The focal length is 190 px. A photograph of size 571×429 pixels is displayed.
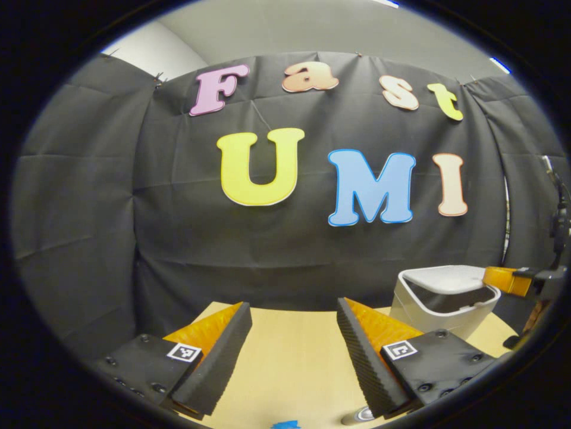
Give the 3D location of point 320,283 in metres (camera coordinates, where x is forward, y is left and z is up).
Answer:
(0.681, -0.134, -0.300)

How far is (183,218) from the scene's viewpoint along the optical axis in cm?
69.9

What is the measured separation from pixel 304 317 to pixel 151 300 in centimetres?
81.3

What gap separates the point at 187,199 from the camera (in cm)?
69.2

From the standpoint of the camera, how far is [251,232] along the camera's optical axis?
27.04 inches

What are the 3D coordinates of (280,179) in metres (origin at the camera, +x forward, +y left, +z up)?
(0.657, 0.018, 0.141)

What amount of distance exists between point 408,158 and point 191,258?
95.1 cm

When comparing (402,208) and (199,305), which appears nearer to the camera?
(402,208)

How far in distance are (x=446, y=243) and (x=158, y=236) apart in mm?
1180

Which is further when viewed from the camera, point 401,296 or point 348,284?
point 348,284

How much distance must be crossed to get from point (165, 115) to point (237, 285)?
942 millimetres

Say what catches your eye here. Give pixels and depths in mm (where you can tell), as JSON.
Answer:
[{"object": "table", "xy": [287, 357], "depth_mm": 395}, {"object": "white desktop bin", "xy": [429, 313]}, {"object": "pop can", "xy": [361, 414]}]

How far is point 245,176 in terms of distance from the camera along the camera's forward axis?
66.4 cm

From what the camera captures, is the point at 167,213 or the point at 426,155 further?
the point at 167,213

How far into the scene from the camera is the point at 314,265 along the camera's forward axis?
26.73 inches

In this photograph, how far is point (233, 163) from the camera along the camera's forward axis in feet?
2.18

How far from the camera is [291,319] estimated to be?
0.60 metres

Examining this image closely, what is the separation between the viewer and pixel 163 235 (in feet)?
2.34
